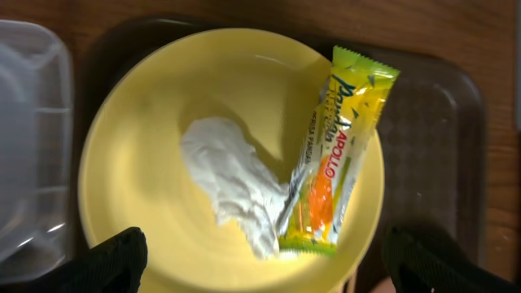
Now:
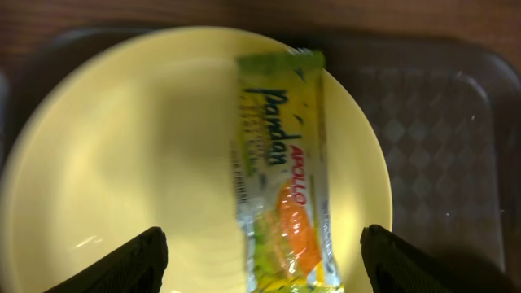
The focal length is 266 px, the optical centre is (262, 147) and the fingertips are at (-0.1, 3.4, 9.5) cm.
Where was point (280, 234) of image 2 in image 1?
[308, 196]
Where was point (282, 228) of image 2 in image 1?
[311, 191]
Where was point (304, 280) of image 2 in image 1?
[312, 235]
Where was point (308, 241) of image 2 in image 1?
[325, 206]
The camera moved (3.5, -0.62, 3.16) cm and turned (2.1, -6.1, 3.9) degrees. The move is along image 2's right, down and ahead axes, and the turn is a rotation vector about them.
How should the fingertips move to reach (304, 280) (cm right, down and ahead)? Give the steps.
Same point in image 1: (312, 235)
Lens distortion: small
Without the rotation = (312, 235) rotated by (-2.1, 6.1, -3.9) degrees = (349, 244)
Parallax in x = 349 − 304 = 45 px
Pixels from centre = 349 − 262 = 87 px
Depth = (focal length × move right − pixels from centre × move ahead) ÷ parallax = (266 × 3.5 − 87 × 3.16) ÷ 45 = (931 − 274.92) ÷ 45 = 656.08 ÷ 45 = 14.6 cm
Right of the camera = (x − centre x) × depth ÷ focal length = (304 − 262) × 14.6 ÷ 266 = 2.3 cm
Down from the camera = (y − centre y) × depth ÷ focal length = (280 − 147) × 14.6 ÷ 266 = 7.3 cm
From the fingertips = (right, down, depth) − fingertips = (2.3, 7.3, 14.6) − (-0.1, 3.4, 9.5) = (2.4, 3.9, 5.1) cm
If I closed now, would that point be between the fingertips? no
